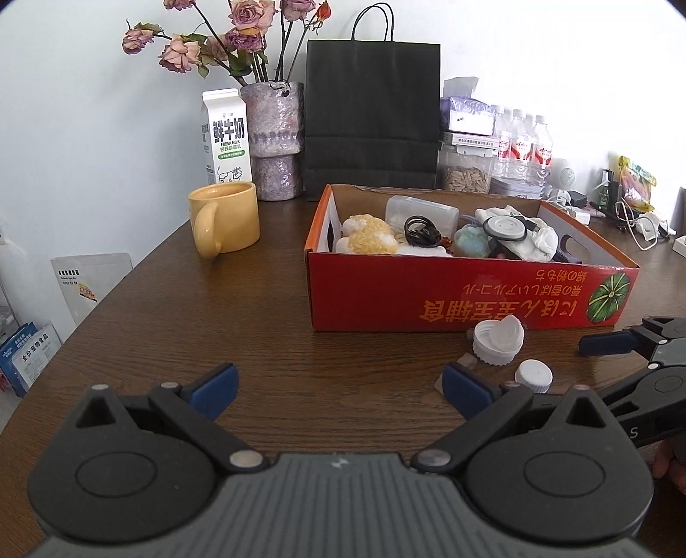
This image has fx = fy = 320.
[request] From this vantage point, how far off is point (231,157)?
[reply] 51.9cm
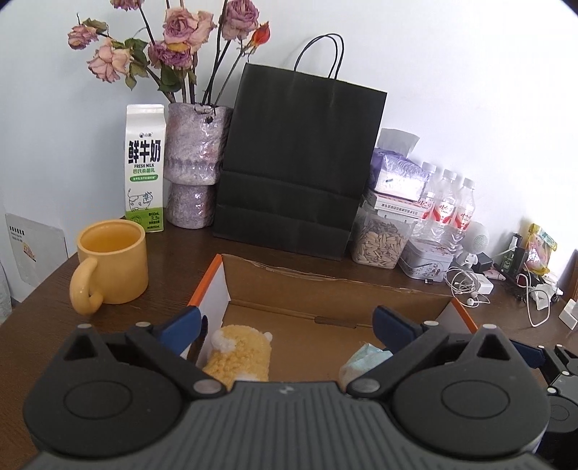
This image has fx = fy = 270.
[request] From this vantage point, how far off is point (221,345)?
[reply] 20.6cm
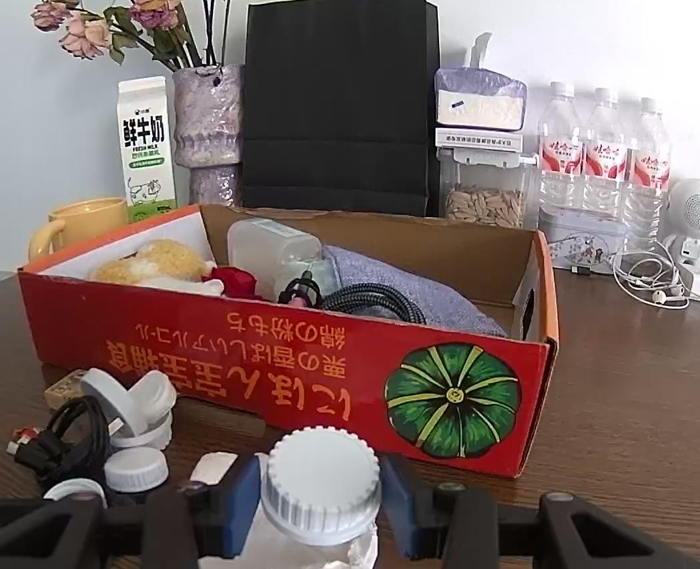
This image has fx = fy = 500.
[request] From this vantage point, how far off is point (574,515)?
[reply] 7.7cm
